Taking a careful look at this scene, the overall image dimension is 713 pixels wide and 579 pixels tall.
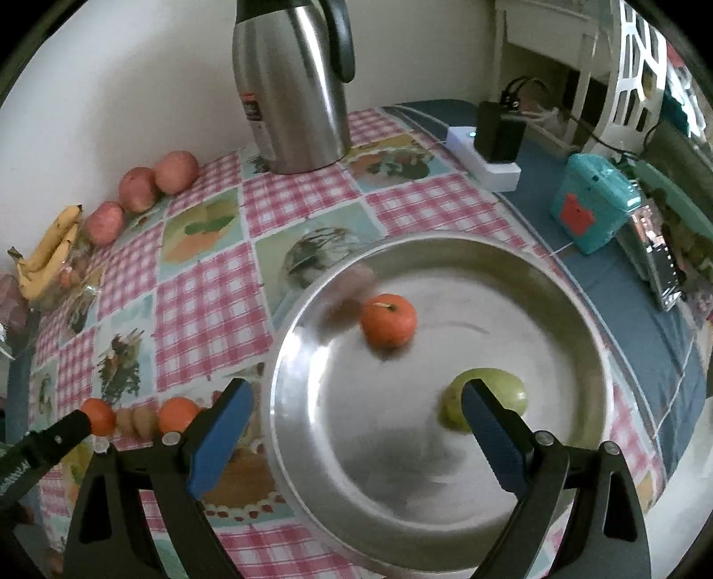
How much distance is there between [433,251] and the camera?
0.637 ft

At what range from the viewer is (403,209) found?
25.2 cm

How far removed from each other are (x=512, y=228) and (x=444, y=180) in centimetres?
9.3

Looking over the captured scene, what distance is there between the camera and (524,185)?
0.26 meters

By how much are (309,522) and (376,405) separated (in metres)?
0.09

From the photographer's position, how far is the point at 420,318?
19.5cm

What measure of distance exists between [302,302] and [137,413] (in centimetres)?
17.1

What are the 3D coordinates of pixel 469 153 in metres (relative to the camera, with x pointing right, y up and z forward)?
(0.134, 0.178, 0.263)

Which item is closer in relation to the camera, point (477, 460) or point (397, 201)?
point (477, 460)

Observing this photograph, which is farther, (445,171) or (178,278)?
(445,171)

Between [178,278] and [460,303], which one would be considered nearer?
[460,303]

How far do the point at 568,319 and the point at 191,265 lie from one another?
345mm

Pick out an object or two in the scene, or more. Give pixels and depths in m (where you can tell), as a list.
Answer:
- teal box [588,209]
- white power strip [484,163]: 0.245 m
- green fruit [506,387]: 0.131 m
- steel plate [401,468]: 0.148 m

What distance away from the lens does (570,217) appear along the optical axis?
207 millimetres

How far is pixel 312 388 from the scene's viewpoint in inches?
6.78

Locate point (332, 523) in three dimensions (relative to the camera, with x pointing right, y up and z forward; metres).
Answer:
(-0.012, -0.117, 0.113)

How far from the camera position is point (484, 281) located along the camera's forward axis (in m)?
0.20

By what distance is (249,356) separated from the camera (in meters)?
0.20
